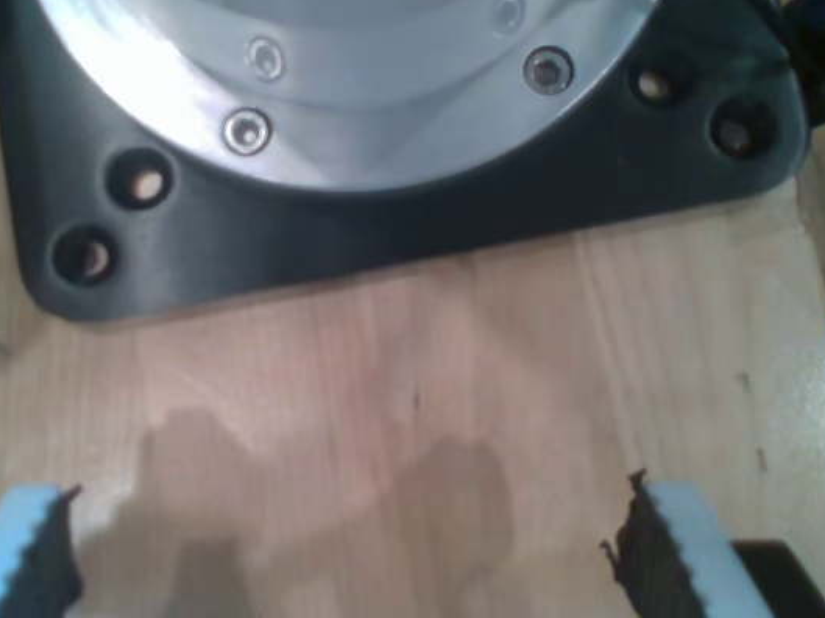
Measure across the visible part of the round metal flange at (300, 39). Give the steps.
Real size ≈ 9.8 cm
Endpoints: (50, 20), (616, 63)
Size in the image = √((616 − 50)² + (63 − 20)²) = 568 px
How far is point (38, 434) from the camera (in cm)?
17.8
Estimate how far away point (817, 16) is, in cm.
17.2
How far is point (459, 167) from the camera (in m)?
0.159
